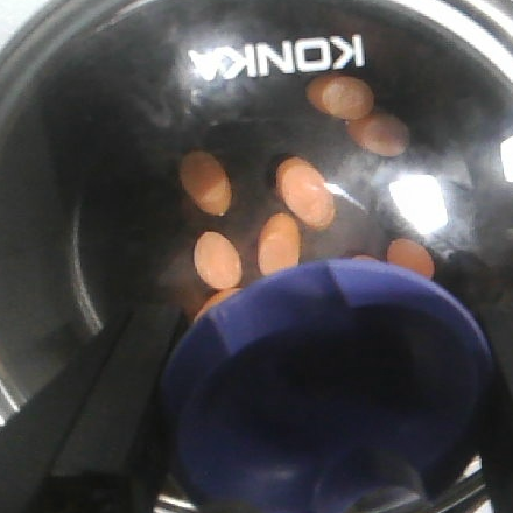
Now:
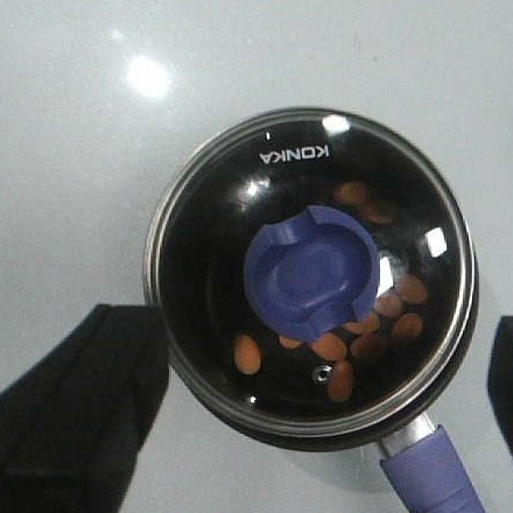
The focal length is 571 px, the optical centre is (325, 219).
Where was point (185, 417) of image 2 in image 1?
hidden
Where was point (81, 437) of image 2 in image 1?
on the gripper
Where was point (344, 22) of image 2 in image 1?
out of view
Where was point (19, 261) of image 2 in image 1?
out of view
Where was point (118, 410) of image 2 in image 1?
on the gripper
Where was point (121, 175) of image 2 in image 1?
out of view
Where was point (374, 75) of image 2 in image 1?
out of view
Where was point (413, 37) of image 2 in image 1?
out of view
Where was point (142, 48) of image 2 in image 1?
out of view
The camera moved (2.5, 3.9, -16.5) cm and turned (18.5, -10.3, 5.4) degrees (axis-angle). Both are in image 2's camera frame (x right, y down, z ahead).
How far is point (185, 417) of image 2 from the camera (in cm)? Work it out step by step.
Match in image 1: hidden, so can't triangulate
Depth by eye ≈ 38.1 cm
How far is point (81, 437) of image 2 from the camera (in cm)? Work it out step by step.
Match in image 1: it moves with the camera, so can't triangulate
Depth by eye ≈ 7.6 cm
